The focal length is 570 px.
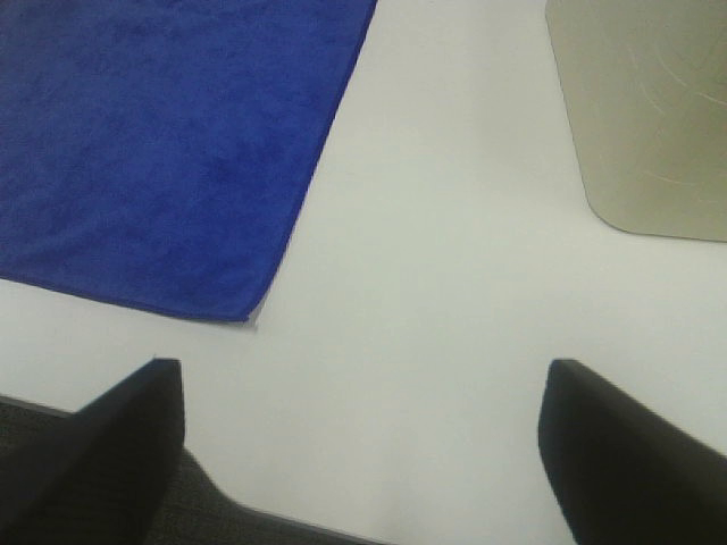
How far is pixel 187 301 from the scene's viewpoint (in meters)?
0.342

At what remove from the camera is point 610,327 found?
0.347 metres

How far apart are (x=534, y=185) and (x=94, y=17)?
0.384m

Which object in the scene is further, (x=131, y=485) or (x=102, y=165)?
(x=102, y=165)

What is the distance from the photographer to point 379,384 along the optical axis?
0.322m

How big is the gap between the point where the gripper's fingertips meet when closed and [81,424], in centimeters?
5.4

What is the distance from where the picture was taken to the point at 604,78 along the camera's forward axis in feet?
1.184

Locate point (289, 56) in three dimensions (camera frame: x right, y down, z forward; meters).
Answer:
(-0.061, -0.161, 0.466)

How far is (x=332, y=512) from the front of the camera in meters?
0.283

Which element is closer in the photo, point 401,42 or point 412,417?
point 412,417

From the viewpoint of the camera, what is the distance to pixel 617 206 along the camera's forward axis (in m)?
0.367

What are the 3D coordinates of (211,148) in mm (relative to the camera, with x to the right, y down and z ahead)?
(-109, -75, 408)

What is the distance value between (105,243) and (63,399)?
0.100 m

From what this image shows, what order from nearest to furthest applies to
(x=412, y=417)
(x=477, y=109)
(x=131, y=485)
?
(x=131, y=485) → (x=412, y=417) → (x=477, y=109)

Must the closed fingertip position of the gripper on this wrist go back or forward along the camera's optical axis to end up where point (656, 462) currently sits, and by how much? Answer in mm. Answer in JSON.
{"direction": "back", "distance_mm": 36}

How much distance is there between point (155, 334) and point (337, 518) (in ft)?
0.479

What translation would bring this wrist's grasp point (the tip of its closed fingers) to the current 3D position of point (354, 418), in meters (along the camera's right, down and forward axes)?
(-0.005, 0.059, 0.190)

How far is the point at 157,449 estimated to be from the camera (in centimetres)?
10.6

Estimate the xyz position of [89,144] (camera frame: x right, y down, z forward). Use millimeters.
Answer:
(-193, -76, 404)

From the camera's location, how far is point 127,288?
345 mm

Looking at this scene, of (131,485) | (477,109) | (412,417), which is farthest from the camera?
(477,109)

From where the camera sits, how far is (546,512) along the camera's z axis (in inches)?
11.33

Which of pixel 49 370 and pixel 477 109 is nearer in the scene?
pixel 49 370

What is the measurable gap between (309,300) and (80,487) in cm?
27.0

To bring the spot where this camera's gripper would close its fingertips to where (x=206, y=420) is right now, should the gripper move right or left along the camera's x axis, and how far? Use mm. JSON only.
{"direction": "left", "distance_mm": 85}

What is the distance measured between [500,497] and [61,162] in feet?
1.145

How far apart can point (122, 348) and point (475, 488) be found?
0.209 m
